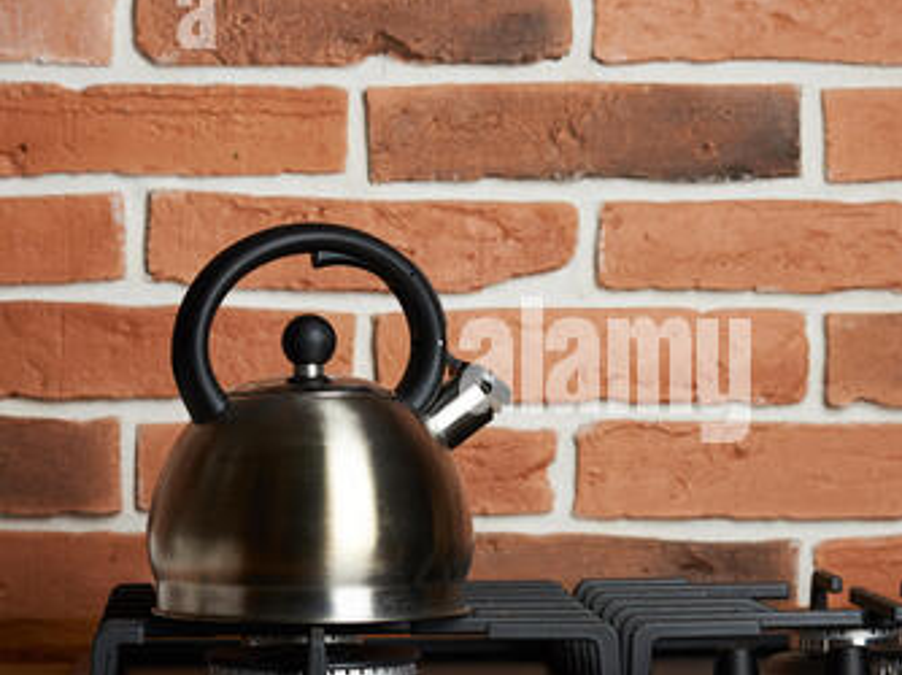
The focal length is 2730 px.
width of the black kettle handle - 0.14 metres
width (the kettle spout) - 0.03 metres
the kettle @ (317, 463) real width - 0.20 metres
